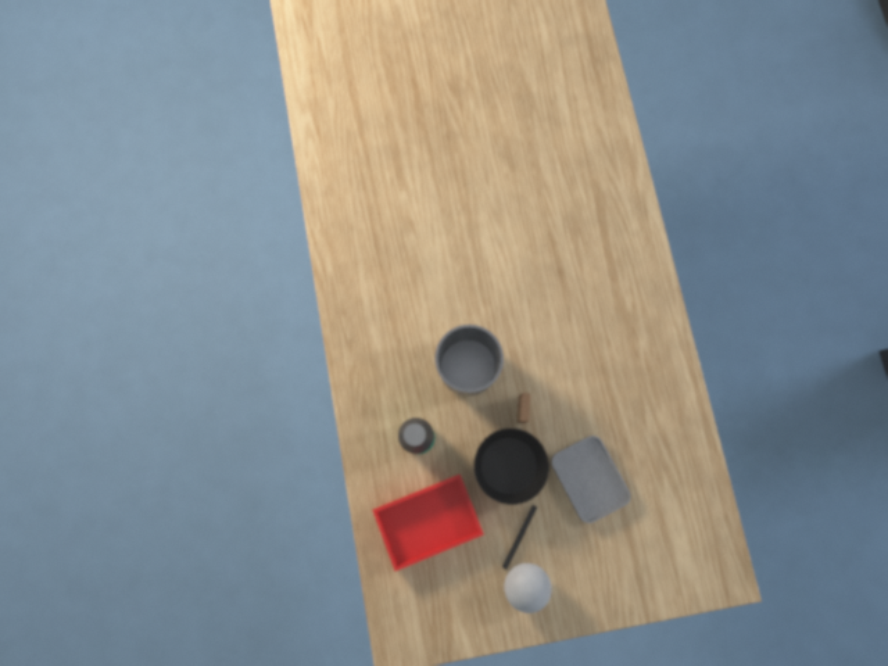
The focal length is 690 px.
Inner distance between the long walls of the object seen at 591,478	8 cm
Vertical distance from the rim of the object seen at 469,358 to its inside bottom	9 cm
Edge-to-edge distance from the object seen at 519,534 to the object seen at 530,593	1 cm
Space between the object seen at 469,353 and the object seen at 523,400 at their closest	4 cm
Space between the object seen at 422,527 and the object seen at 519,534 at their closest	5 cm
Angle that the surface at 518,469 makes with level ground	0°
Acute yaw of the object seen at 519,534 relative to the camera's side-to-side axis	62°
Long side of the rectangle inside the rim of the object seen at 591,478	11 cm
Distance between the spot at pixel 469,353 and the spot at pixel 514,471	19 cm
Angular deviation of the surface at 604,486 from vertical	90°
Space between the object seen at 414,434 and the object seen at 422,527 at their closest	5 cm
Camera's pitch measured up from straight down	11°
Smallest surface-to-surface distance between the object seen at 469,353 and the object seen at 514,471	6 cm
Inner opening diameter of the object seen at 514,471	11 cm
